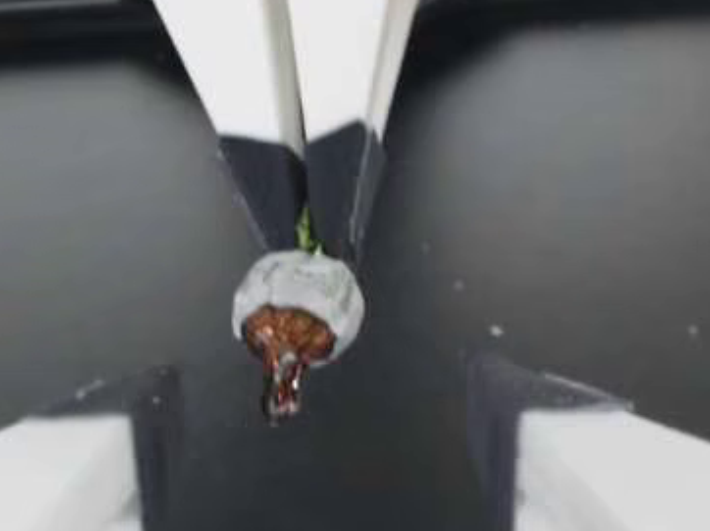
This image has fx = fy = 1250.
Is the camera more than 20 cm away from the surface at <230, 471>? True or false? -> true
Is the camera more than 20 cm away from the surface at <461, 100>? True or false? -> true
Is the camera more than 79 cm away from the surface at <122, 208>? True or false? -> false
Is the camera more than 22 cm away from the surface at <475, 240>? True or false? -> true
